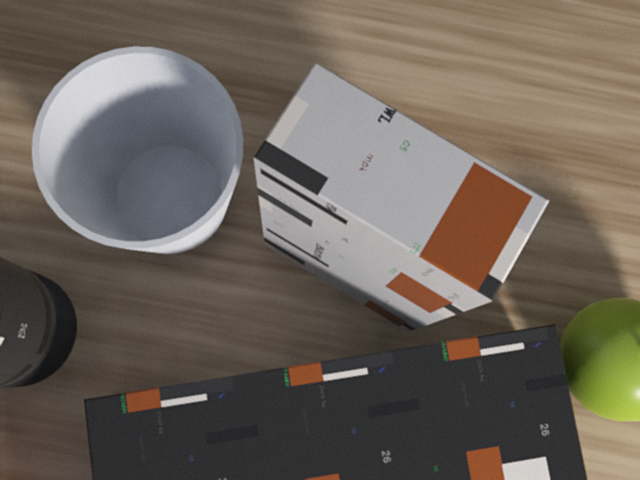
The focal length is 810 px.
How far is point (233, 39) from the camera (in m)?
0.454
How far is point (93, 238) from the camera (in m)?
0.332
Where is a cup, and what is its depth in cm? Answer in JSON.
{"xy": [139, 150], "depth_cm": 43.2}
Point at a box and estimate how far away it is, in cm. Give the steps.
Position in the image: (387, 205)
Opposite edges: (265, 139), (503, 280)
Size in the image = √((503 − 265)² + (280 − 139)²) = 277 px
True size ≈ 8.9 cm
Distance = focal length × true size / size in the image = 810 × 8.9 / 277 = 26.0 cm
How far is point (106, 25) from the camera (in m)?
0.452
